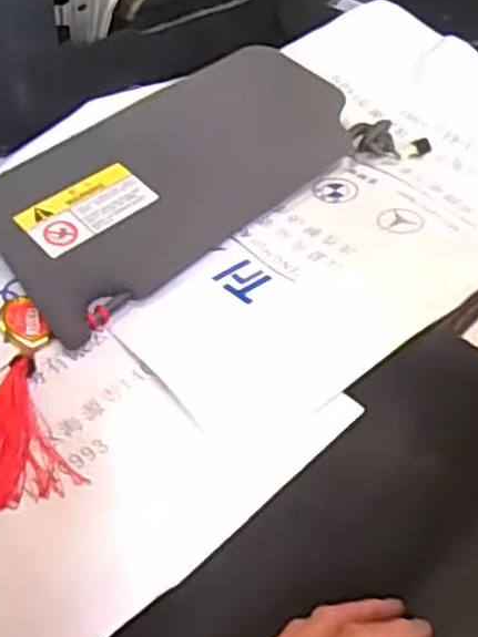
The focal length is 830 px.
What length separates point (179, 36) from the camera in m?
0.894

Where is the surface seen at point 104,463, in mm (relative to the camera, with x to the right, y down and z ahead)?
(-96, 103, 602)

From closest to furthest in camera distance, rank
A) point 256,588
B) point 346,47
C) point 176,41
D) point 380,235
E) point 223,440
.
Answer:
1. point 256,588
2. point 223,440
3. point 380,235
4. point 176,41
5. point 346,47

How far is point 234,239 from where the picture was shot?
0.767m

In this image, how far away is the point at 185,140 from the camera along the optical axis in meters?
0.807

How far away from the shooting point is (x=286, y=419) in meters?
0.632

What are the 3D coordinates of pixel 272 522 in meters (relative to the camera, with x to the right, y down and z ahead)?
(0.022, 0.135, 0.570)

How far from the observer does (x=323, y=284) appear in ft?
2.369

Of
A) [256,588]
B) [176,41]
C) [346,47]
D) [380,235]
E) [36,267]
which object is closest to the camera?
[256,588]

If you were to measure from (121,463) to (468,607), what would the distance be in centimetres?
25.1

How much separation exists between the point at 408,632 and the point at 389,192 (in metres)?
0.469

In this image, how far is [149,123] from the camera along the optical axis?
0.802 metres

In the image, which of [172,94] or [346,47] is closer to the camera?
[172,94]

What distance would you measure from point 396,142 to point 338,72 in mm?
135

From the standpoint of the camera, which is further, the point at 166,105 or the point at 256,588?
the point at 166,105

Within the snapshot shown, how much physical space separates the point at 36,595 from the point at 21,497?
69mm

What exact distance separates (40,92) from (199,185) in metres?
0.186

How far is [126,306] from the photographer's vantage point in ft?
2.296

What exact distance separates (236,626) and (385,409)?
0.650 ft

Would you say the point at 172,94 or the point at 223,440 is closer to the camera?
the point at 223,440

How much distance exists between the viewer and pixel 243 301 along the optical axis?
71.1cm

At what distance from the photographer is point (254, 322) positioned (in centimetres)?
69.7

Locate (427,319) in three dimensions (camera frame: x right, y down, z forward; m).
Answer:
(0.154, 0.000, 0.683)
